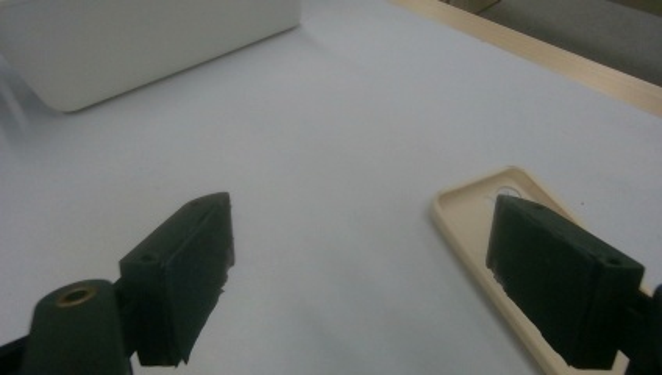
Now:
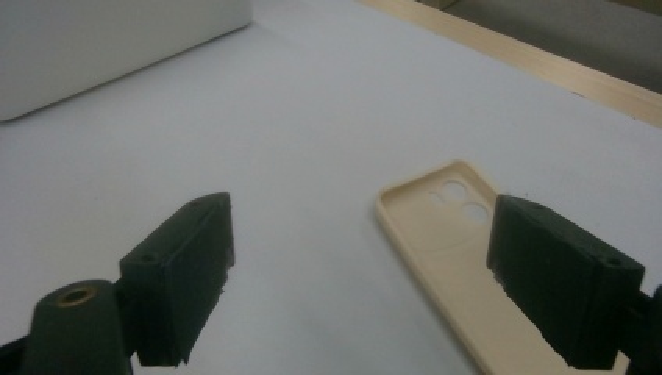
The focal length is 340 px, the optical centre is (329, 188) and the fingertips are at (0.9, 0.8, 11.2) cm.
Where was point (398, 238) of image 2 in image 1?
[458, 240]
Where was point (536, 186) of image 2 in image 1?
[591, 194]
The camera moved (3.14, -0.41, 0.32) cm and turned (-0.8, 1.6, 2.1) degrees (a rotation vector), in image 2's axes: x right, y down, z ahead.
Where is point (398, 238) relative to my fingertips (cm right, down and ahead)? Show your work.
Same point in image 1: (458, 240)
Lens distortion: small
Without the rotation = (458, 240) rotated by (0.8, -1.6, -2.1) degrees = (449, 230)
Disparity in x = 449 − 398 = 51 px
Pixels from centre = 449 − 329 = 120 px
Depth = (focal length × move right − pixels from centre × move ahead) ÷ disparity = (340 × 3.14 − 120 × 0.32) ÷ 51 = (1067.6 − 38.4) ÷ 51 = 1029.2 ÷ 51 = 20.2 cm
Right of the camera = (x − centre x) × depth ÷ focal length = (398 − 329) × 20.2 ÷ 340 = 4.1 cm
Down from the camera = (y − centre y) × depth ÷ focal length = (238 − 188) × 20.2 ÷ 340 = 3.0 cm
Offset = (right, down, depth) − fingertips = (4.1, 3.0, 20.2) − (0.9, 0.8, 11.2) = (3.2, 2.2, 9.0) cm
Would closing now pinch that exact spot? no
